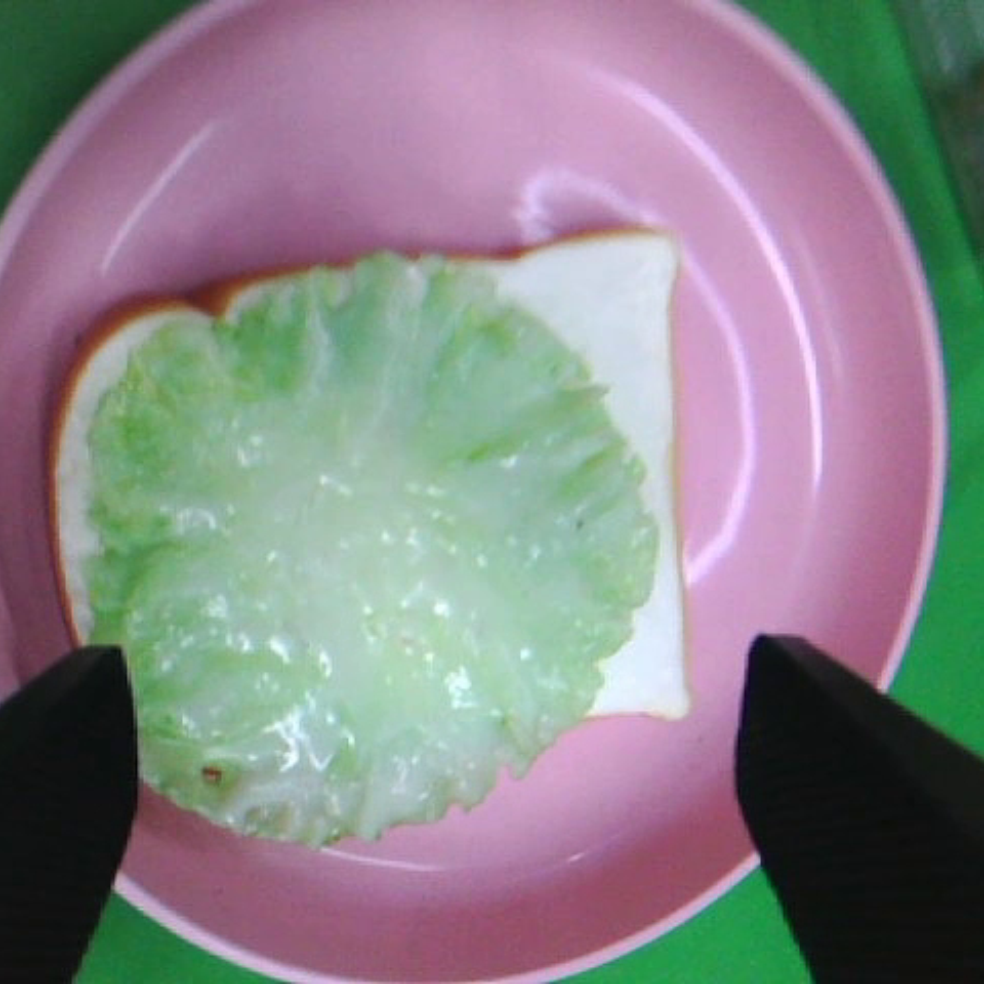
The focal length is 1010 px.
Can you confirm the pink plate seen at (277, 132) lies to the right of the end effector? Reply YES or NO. NO
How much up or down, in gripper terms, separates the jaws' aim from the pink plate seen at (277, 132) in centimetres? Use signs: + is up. 5.9
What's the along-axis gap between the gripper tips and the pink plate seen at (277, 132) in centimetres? 10.9
